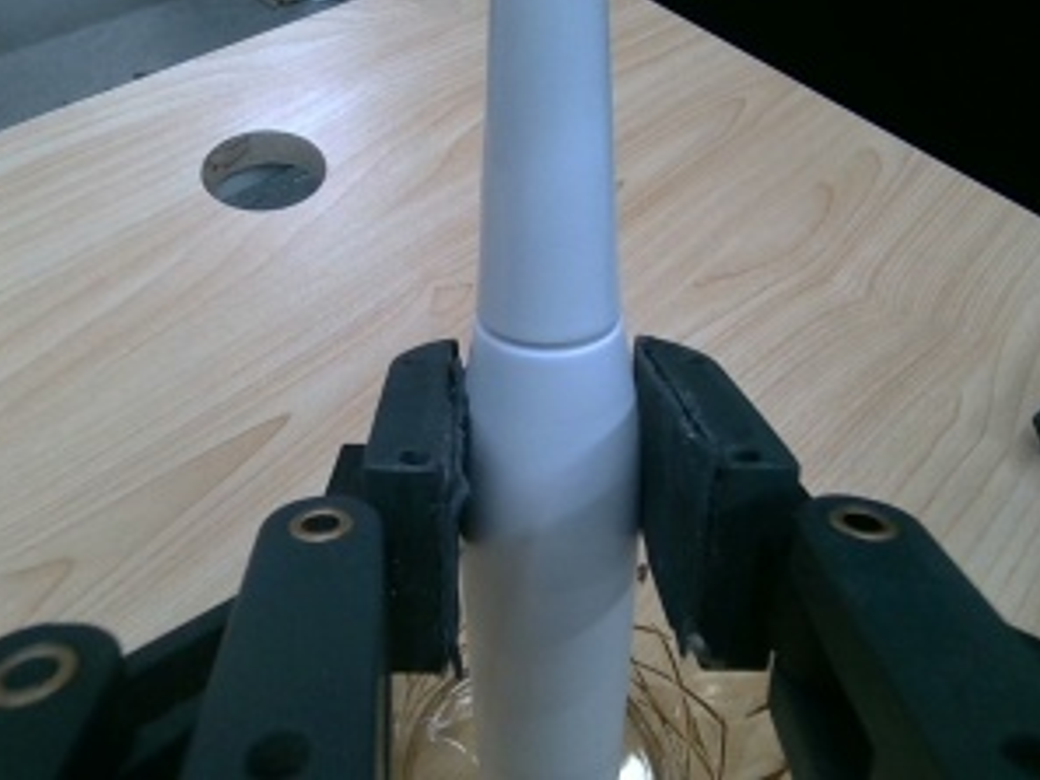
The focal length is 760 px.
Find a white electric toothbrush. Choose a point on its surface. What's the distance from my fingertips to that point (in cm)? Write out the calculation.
Where the fingertips would meet: at (534, 410), depth ≈ 11.4 cm
White electric toothbrush: at (548, 526), depth ≈ 9.4 cm
Forward = object depth - fingertip depth = 9.4 - 11.4 = -2.0 cm
Right of the fingertips ≈ 0.0 cm
Down from the fingertips ≈ 1.3 cm
Straight-line distance = √(forward² + right² + down²) = √((-2.0)² + 0.0² + 1.3²) = 2.4 cm
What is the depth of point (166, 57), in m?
1.360
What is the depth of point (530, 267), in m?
0.085
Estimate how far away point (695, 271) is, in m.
0.295
